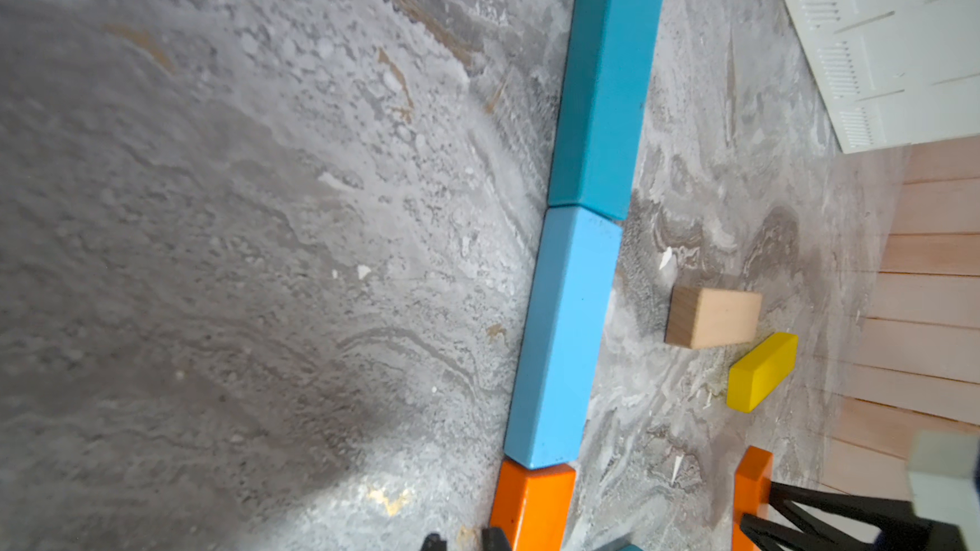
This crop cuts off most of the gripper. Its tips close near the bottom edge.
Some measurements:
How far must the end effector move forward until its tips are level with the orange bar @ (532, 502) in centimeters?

approx. 3.5 cm

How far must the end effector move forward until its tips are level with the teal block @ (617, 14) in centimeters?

approx. 8.8 cm

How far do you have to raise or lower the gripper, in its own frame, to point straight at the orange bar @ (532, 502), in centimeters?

down by 2.7 cm

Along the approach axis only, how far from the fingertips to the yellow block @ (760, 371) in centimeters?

approx. 16.0 cm

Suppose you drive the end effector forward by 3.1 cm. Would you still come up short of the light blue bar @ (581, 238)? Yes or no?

yes

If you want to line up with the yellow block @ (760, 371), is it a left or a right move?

right

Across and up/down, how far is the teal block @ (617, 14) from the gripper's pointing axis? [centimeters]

right by 4.9 cm, up by 11.9 cm

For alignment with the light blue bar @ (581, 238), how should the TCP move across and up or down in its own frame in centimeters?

right by 4.0 cm, up by 5.6 cm

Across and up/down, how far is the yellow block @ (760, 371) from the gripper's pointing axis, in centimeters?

right by 20.7 cm, down by 5.4 cm

